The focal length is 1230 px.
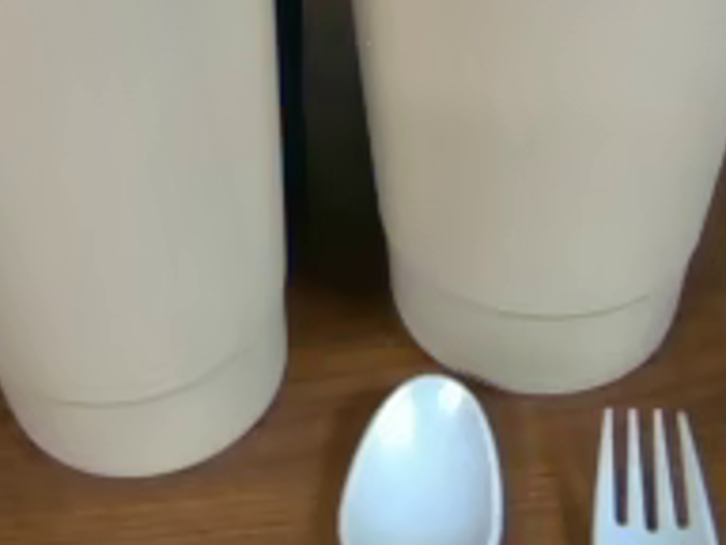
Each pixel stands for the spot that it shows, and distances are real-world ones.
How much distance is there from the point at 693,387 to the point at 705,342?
0.014 metres

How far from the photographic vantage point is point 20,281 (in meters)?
0.227

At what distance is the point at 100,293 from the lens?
230 millimetres

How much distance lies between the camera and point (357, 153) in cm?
35.3

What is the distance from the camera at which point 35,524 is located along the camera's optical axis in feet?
0.902

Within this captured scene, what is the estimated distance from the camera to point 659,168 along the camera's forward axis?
0.794ft

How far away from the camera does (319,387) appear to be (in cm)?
29.7

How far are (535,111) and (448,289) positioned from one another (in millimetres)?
61

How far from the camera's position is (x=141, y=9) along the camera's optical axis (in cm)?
18.4

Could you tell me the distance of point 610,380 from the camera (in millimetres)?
295

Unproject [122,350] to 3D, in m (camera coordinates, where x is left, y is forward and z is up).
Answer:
(0.048, 0.245, -0.015)

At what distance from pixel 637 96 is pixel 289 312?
12.1 cm

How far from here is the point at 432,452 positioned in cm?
27.1

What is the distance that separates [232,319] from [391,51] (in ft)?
0.217

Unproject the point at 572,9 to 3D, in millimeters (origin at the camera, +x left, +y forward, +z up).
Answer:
(-35, 205, 44)

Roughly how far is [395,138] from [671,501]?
96 mm

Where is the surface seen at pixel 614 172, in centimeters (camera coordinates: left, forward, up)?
(-4.7, 23.8, 2.0)
